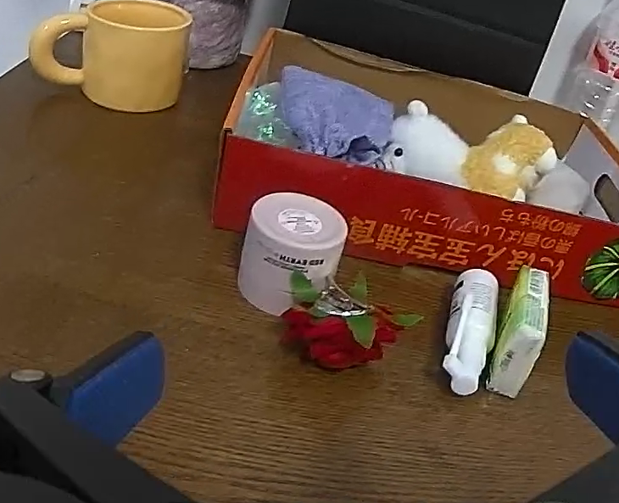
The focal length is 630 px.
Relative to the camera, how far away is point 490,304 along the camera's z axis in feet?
1.212

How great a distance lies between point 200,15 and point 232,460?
0.472 meters

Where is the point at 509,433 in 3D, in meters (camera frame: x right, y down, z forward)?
(0.106, 0.101, 0.323)

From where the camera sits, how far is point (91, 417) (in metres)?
0.108

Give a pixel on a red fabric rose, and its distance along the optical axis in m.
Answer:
[339,332], 0.317 m

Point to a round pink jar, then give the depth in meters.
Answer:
(292,252), 0.339 meters

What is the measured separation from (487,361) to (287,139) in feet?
0.687

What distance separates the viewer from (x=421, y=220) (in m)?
0.403

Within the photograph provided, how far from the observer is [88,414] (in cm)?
10.7

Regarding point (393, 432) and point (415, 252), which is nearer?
point (393, 432)

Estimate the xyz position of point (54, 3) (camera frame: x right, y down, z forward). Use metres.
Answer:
(-0.333, -0.305, 0.719)

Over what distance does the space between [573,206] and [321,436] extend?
340 millimetres

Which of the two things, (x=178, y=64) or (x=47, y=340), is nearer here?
(x=47, y=340)

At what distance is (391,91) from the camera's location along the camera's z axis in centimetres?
58.7

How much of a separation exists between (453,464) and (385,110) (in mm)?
299

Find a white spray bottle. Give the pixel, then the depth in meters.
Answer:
[471,320], 0.354 meters

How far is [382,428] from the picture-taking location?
0.312 metres

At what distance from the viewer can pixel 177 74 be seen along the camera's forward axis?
53.7cm

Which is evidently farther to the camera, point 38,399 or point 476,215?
point 476,215

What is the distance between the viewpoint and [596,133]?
0.564 m
